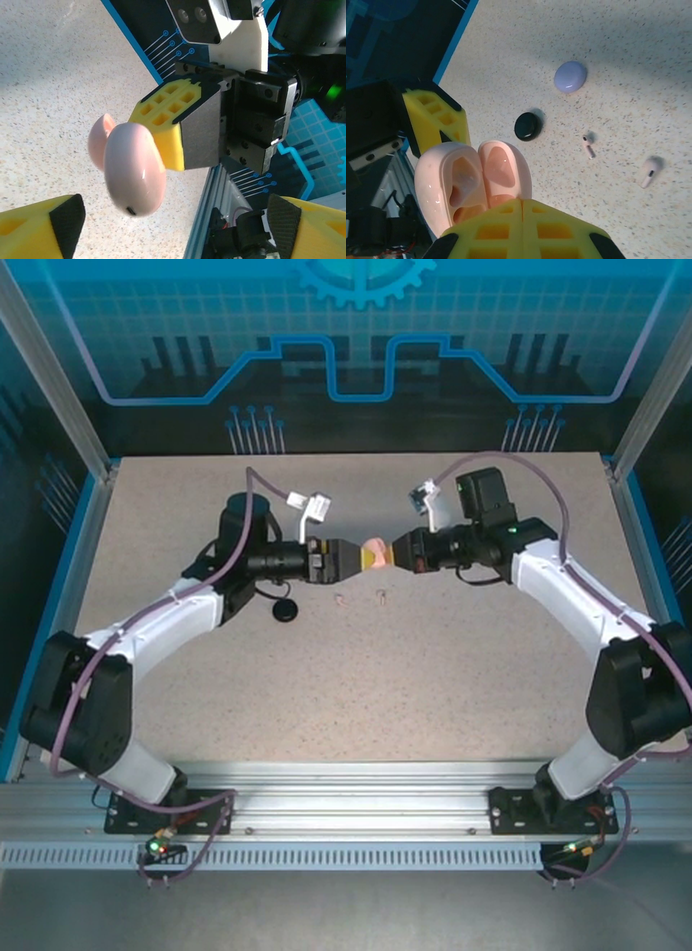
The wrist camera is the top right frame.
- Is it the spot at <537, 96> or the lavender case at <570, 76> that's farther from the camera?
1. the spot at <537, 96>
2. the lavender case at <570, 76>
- 1. the spot at <537, 96>
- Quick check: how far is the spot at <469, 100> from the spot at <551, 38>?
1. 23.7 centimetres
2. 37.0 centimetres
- 1. 23.7 centimetres
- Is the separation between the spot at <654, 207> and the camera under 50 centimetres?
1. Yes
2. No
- 1. Yes
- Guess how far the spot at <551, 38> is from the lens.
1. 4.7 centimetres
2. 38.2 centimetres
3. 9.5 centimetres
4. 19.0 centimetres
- 2. 38.2 centimetres
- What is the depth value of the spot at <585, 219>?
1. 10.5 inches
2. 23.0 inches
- 1. 10.5 inches
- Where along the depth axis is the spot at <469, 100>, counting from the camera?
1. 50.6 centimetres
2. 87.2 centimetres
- 1. 50.6 centimetres
